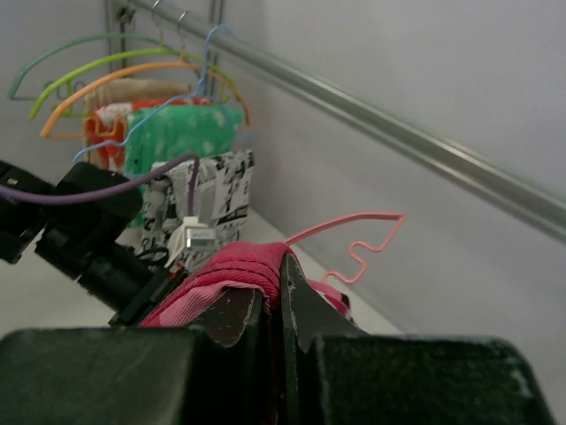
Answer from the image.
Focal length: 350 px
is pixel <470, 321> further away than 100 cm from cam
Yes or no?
No.

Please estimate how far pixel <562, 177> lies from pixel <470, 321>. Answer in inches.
12.9 in.

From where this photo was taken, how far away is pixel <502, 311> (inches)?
25.6 in.

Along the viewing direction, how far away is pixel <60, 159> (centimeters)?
81.5 cm.

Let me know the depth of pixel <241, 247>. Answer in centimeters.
12.3 cm.

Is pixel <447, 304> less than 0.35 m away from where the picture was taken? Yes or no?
No.

